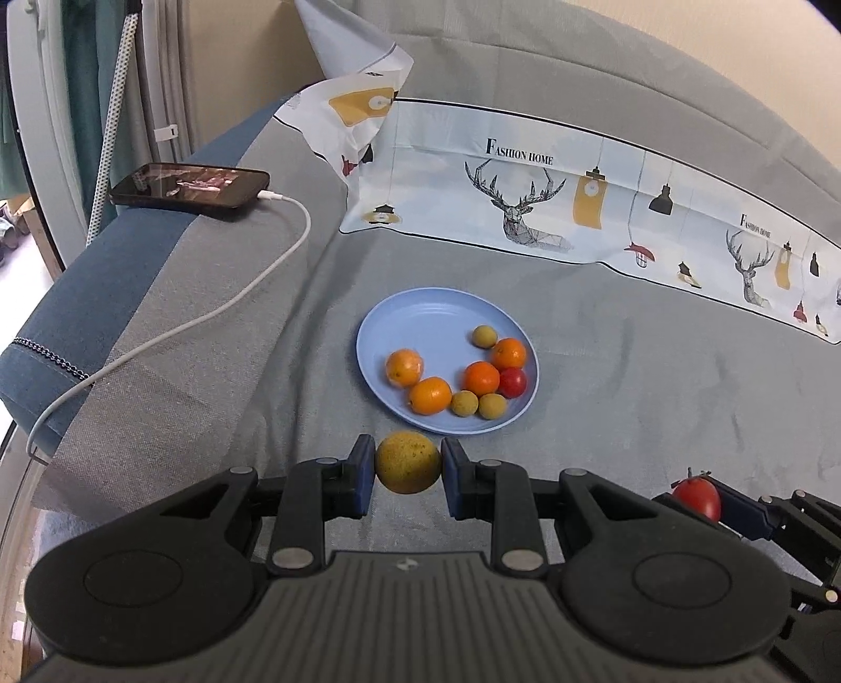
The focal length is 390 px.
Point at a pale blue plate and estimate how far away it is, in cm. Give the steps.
Pixel: (421, 321)
Edges: (357, 333), (537, 390)
Size in the image = sqrt((537 - 357)^2 + (390 - 333)^2) = 189 px
Actual size ≈ 19.7 cm
Depth = focal length * actual size / size in the image = 390 * 19.7 / 189 = 40.7 cm
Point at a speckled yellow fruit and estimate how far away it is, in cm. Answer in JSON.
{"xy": [408, 463], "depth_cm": 12.7}
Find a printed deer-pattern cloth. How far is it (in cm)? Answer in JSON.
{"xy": [552, 210], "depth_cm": 67.3}
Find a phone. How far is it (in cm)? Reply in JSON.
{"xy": [191, 188], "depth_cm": 29.7}
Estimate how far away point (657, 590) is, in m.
0.045
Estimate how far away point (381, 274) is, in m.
0.502
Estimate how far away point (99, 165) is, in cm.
49.9
